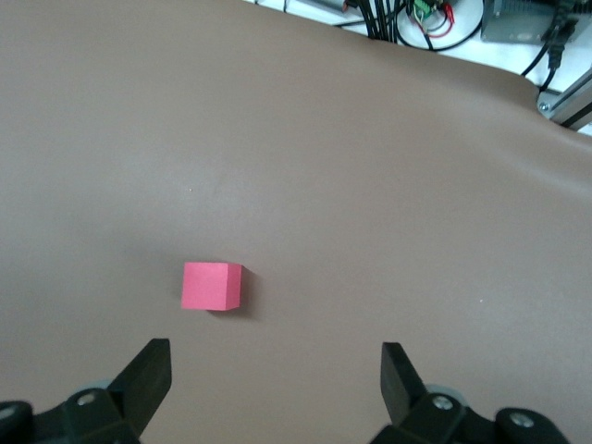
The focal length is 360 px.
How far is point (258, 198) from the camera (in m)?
0.521
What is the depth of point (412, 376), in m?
0.120
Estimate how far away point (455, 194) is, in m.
0.482
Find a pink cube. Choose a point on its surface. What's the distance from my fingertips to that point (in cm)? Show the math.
Where the fingertips would meet: at (276, 361), depth ≈ 16.4 cm
Pink cube: at (210, 282), depth ≈ 45.2 cm
Ahead = object depth - fingertip depth = 45.2 - 16.4 = 28.8 cm
Right of the fingertips ≈ -10.1 cm
Down from the fingertips ≈ 0.9 cm
Straight-line distance = sqrt(ahead^2 + right^2 + down^2) = sqrt(28.8^2 + (-10.1)^2 + 0.9^2) = 30.5 cm
